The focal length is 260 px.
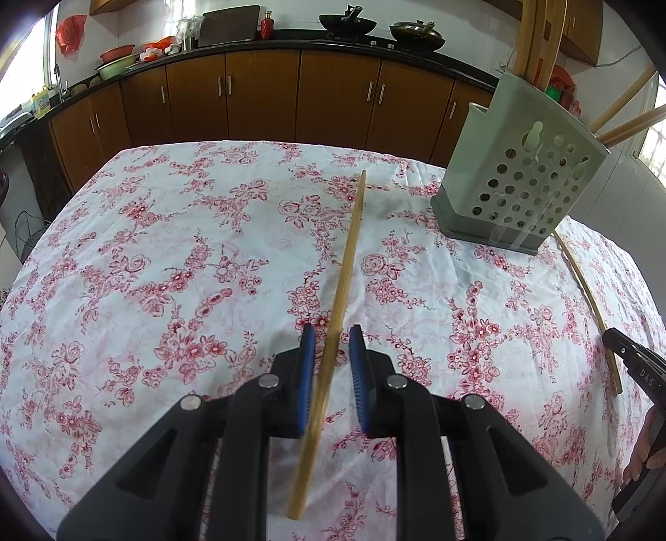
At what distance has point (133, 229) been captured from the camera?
0.160 m

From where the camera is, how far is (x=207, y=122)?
3.644ft

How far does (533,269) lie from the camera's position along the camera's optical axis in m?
0.191

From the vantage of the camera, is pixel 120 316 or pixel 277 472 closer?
pixel 277 472

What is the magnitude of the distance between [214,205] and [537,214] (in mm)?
277

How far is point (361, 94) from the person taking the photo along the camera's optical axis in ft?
3.313

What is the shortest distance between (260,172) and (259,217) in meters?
0.068

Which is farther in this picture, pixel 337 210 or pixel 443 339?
pixel 337 210

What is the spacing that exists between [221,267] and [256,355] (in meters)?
0.063

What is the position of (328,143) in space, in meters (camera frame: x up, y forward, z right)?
(0.677, 1.231, -0.015)

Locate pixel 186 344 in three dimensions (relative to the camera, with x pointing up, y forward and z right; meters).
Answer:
(-0.039, 0.116, -0.077)

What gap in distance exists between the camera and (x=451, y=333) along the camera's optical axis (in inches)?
5.51

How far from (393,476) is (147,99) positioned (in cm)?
175.4

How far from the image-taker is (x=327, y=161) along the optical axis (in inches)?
9.79

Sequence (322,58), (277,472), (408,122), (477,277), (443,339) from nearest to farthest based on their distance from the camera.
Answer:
1. (277,472)
2. (443,339)
3. (477,277)
4. (322,58)
5. (408,122)

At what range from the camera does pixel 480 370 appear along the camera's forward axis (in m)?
0.125

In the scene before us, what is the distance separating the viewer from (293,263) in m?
0.159

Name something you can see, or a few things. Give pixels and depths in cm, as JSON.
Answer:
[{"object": "long bamboo chopstick", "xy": [347, 258], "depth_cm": 16.7}, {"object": "grey-green perforated utensil holder", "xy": [516, 183], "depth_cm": 14.8}]
